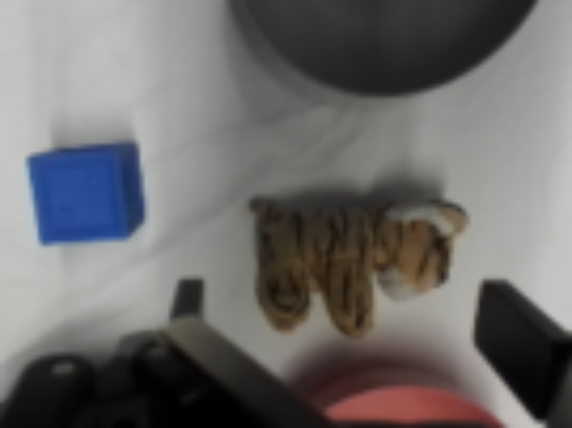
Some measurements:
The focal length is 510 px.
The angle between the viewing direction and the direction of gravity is 12 deg.
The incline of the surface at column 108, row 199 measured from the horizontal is 2 deg.
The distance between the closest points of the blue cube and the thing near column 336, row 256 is 7.1 cm.
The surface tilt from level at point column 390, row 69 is 63 deg.
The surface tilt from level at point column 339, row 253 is 36 deg.
